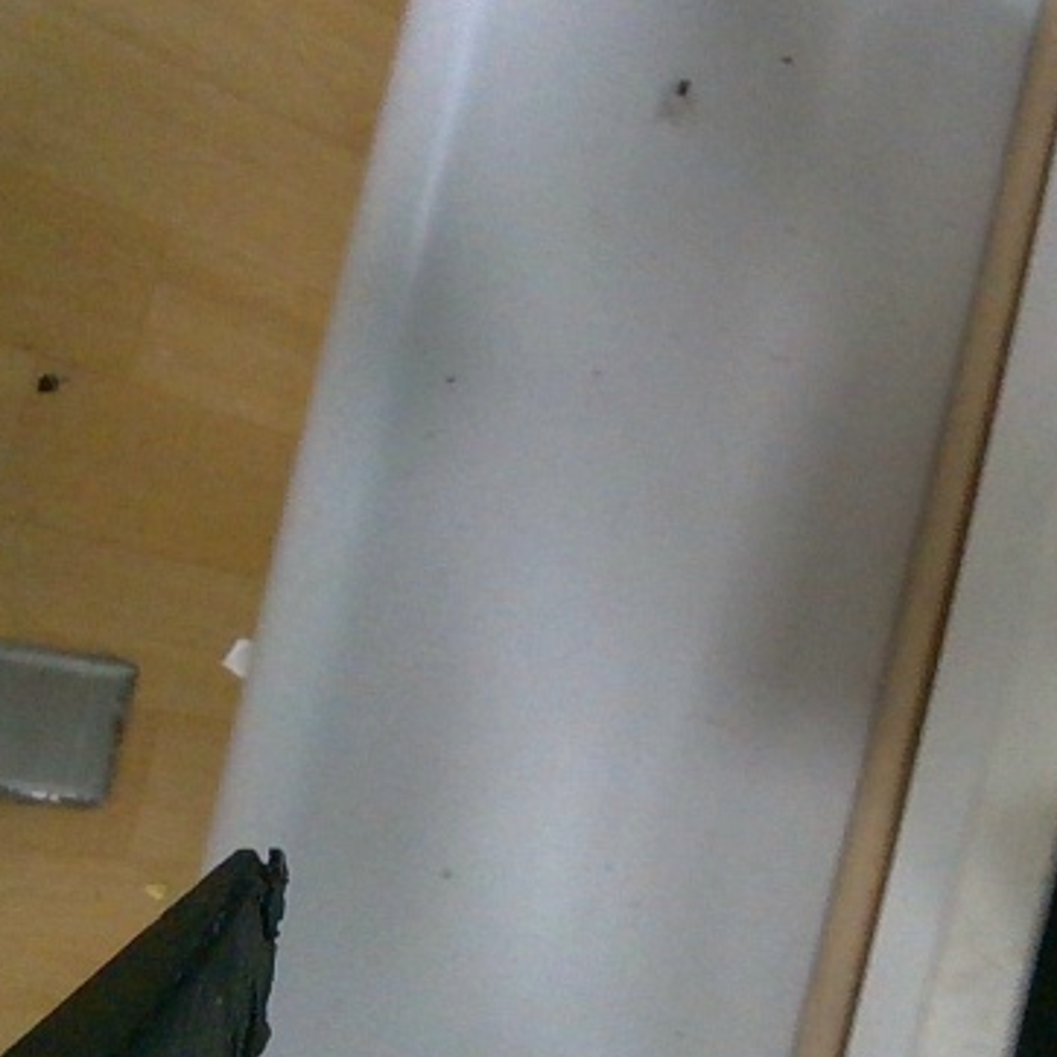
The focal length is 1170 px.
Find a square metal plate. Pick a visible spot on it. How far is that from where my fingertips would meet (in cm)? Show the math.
Where the fingertips would meet: at (702, 856), depth ≈ 10.0 cm
Square metal plate: at (36, 728), depth ≈ 86.1 cm
Forward = object depth − fingertip depth = 86.1 − 10.0 = 76.1 cm
Right of the fingertips ≈ -43.6 cm
Down from the fingertips ≈ 7.7 cm
Straight-line distance = √(forward² + right² + down²) = √(76.1² + (-43.6)² + 7.7²) = 88.0 cm
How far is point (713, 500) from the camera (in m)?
0.272
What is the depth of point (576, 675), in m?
0.255
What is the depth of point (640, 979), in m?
0.273
